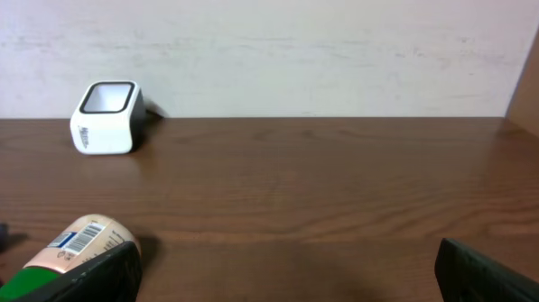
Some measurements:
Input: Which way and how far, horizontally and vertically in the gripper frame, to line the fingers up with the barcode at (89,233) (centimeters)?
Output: left 15.7; down 7.8
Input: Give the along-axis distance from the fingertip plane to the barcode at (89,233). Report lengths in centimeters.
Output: 11.5
